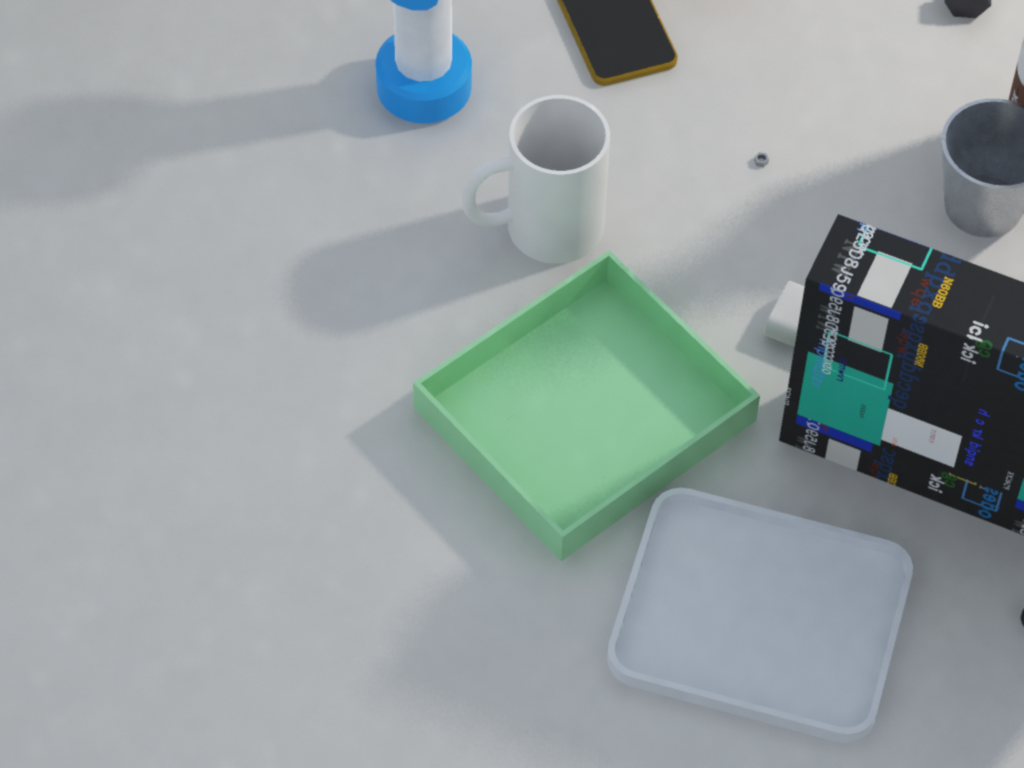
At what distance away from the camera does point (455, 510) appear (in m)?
2.023

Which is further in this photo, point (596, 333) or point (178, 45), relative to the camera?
point (178, 45)

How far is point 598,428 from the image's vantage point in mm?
2058

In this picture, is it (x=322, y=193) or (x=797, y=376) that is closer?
(x=797, y=376)

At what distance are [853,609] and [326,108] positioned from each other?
56.6cm

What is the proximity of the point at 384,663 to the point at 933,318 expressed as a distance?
42.8 centimetres

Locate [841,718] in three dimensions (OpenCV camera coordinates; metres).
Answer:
(0.217, 0.220, 1.936)

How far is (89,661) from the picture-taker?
1.956 meters

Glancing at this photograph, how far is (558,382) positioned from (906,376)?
10.65 inches

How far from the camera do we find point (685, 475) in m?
2.041

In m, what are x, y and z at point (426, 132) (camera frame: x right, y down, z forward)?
(-0.064, -0.188, 2.204)

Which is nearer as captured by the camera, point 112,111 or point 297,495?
point 297,495

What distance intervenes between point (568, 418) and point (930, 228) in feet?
1.040

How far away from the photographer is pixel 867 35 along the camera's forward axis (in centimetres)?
226.1

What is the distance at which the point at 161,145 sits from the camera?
219.4 centimetres

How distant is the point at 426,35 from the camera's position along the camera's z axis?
84.33 inches

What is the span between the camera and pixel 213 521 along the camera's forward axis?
2016 millimetres

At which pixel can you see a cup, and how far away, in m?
(984, 166), 2.177 m
